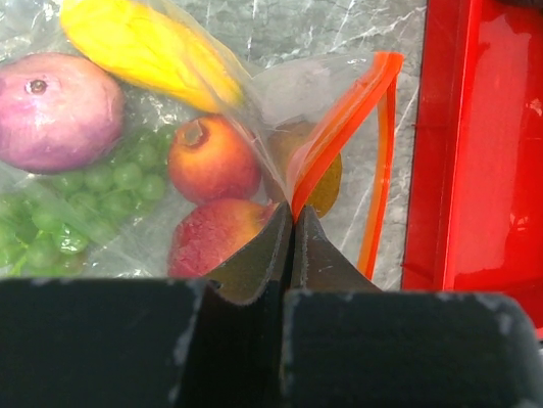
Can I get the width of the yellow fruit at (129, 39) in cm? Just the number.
4.7
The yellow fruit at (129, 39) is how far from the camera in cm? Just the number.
23.9
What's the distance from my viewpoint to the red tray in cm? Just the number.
49.2
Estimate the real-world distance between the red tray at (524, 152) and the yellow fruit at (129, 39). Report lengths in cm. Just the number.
45.3
